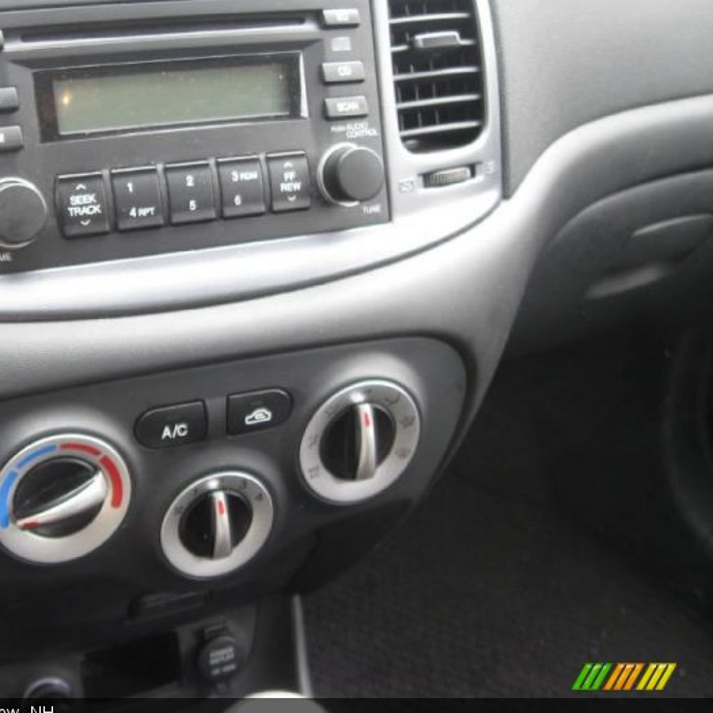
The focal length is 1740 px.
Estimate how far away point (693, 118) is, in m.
0.854
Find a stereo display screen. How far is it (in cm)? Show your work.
Location: (169, 94)
Opposite edges: (41, 105), (299, 83)
Size in the image = sqrt((299 - 41)**2 + (105 - 83)**2) = 259 px
Physical size ~ 10.5 cm
Depth = focal length * physical size / size in the image = 1740 * 10.5 / 259 = 70.5 cm
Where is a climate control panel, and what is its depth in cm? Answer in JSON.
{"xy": [175, 489], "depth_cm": 74.6}
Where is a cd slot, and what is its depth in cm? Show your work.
Location: (162, 38)
Opposite edges: (7, 46), (317, 30)
Size in the image = sqrt((317 - 7)**2 + (46 - 30)**2) = 310 px
Physical size ~ 12.5 cm
Depth = focal length * physical size / size in the image = 1740 * 12.5 / 310 = 70.2 cm
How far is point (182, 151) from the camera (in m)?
0.704
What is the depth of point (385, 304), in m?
0.753
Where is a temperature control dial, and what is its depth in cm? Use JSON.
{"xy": [60, 499], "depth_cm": 71.9}
